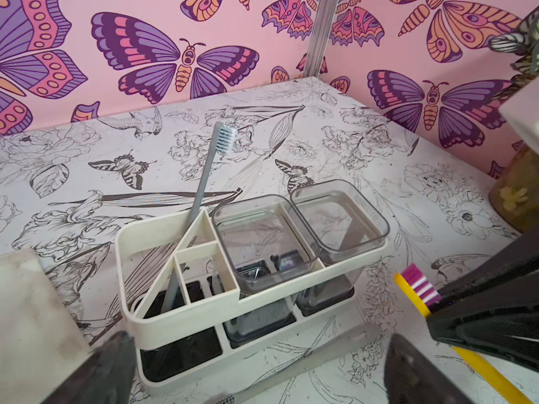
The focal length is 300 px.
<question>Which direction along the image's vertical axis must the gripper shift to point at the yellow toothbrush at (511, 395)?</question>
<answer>Down</answer>
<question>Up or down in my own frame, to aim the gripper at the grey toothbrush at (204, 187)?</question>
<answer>Down</answer>
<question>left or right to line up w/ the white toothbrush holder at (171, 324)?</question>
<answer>Left</answer>
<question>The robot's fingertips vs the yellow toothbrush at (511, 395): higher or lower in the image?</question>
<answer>Higher</answer>
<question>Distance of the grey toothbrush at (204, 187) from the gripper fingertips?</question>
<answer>About 0.152 m</answer>
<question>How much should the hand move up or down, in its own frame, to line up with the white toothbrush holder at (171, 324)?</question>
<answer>0.070 m down</answer>
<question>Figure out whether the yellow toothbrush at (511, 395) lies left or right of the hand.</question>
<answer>Right</answer>
